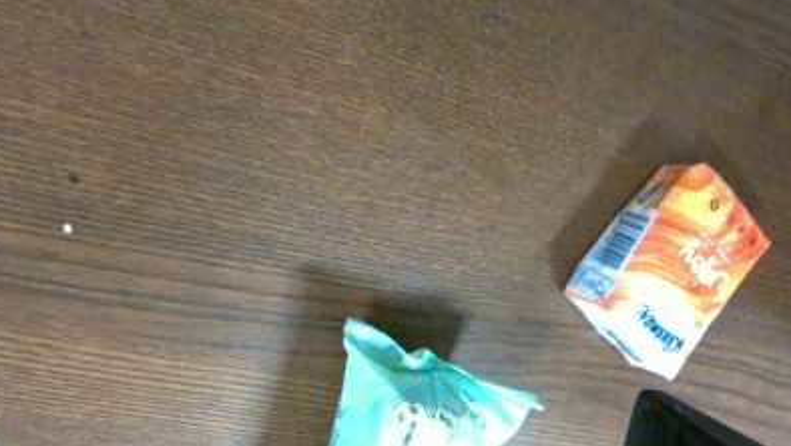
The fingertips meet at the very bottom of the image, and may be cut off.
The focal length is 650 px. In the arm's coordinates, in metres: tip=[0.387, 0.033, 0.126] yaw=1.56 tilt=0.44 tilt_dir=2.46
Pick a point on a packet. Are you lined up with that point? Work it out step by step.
Packet: at (673, 258)
Where the gripper would land: (195, 253)
Gap right in the picture ≈ 0.185 m
Gap up in the picture ≈ -0.005 m
Picture right, in the arm's axes = (cos(yaw), sin(yaw)) = (cos(1.56), sin(1.56)) = (0.011, 1.000)
Picture up, in the arm's axes = (-sin(yaw), cos(yaw)) = (-1.000, 0.011)
Move = gap right × picture right + gap up × picture up = 0.185 × (0.011, 1.000) + (-0.005) × (-1.000, 0.011) = (0.007, 0.185) m
New position = tip + move = (0.387, 0.033) + (0.007, 0.185) = (0.394, 0.218) m
Length of the move = √(0.007² + 0.185²) = 0.185 m
Lined up (within 0.02 m)? 0.185 ≥ 0.02, so no
